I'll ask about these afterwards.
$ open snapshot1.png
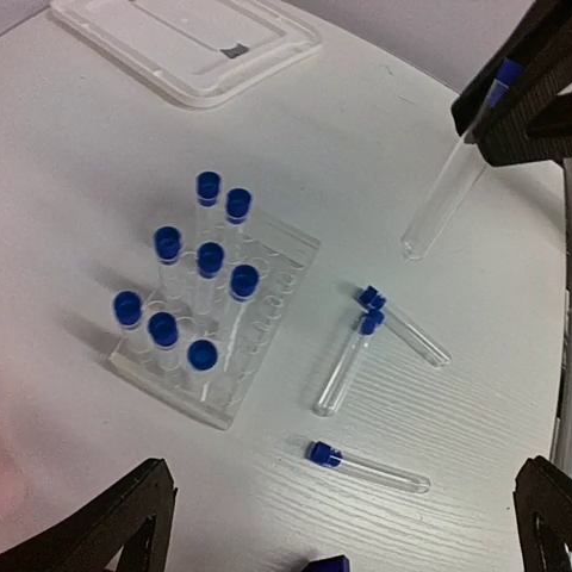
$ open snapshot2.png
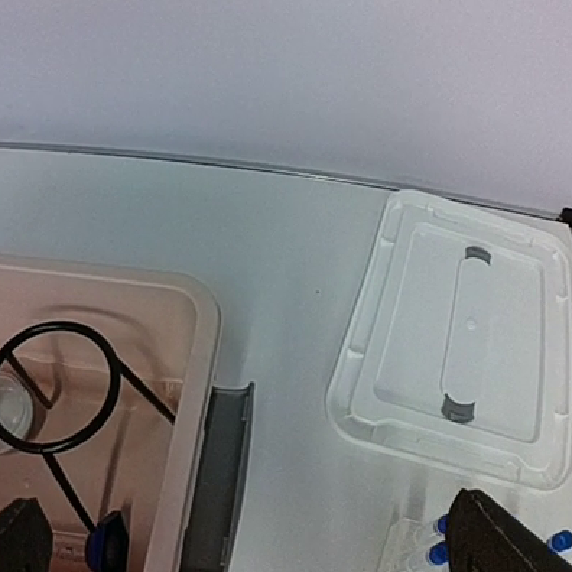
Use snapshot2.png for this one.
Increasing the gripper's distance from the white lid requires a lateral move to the left.
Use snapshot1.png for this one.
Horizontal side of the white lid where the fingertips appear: right
